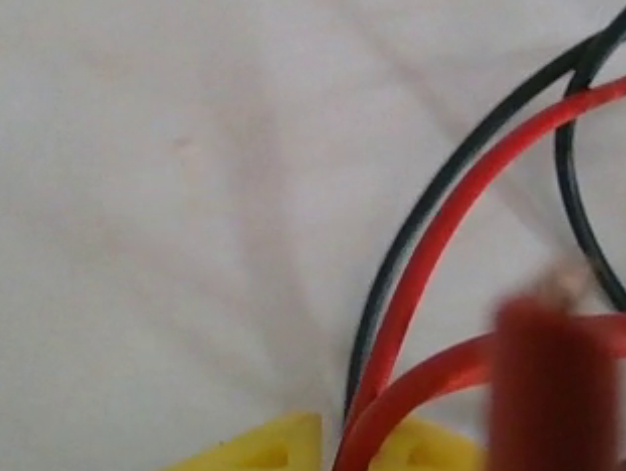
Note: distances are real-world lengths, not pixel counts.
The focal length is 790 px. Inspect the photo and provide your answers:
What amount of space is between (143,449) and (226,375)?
0.02 metres

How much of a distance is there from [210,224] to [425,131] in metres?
0.04

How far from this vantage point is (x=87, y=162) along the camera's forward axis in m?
0.14

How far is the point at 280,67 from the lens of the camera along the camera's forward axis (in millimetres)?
144

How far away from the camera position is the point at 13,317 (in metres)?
0.14

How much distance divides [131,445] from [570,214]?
0.281ft

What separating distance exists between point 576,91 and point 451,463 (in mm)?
86

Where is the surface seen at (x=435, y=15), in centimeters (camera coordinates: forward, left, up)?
(14.5, -2.3, 4.1)

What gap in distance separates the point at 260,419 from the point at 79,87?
6.7 centimetres

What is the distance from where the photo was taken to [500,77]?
0.14 metres

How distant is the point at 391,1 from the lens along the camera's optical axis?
146 millimetres

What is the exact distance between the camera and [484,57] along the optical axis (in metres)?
0.14

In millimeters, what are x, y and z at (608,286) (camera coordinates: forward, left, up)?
(139, -52, -9)

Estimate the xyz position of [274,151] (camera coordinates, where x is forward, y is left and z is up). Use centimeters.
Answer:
(14.2, 0.7, 1.5)

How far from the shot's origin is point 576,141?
0.468 feet

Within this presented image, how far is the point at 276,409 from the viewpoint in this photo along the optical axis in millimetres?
138

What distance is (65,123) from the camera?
0.469 feet
